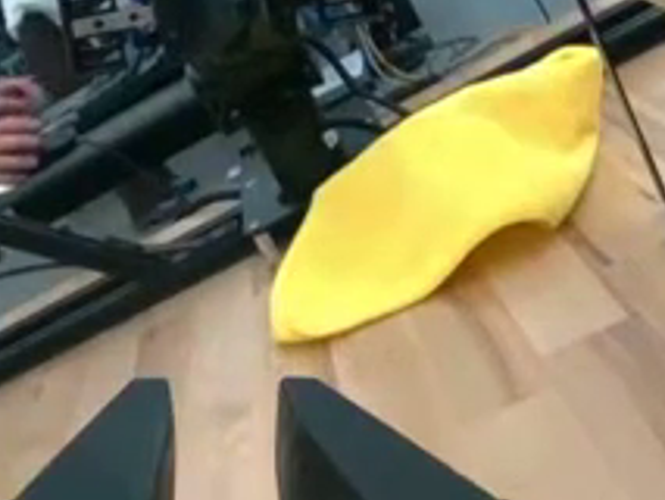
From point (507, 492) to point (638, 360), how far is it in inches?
3.30

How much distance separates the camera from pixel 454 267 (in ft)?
1.866

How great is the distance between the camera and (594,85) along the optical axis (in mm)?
634

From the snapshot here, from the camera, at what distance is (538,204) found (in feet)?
1.891

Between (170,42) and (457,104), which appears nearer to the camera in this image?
(170,42)

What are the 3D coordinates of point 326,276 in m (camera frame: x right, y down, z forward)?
(-0.007, 0.016, 0.624)

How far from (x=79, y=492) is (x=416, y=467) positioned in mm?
28

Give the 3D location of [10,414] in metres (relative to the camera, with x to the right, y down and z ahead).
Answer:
(-0.238, 0.122, 0.717)

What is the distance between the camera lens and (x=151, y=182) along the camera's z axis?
1.157 meters

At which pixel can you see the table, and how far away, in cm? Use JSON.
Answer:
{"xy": [526, 426], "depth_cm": 43.9}

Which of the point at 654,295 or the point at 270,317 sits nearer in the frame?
the point at 654,295

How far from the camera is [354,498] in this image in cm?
8.0

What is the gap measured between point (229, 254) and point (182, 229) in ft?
0.366

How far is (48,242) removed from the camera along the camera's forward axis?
755 mm

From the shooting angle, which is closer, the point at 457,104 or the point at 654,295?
the point at 654,295

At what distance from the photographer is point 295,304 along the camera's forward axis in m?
0.616

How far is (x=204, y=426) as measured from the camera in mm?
565

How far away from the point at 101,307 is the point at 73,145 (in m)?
0.458
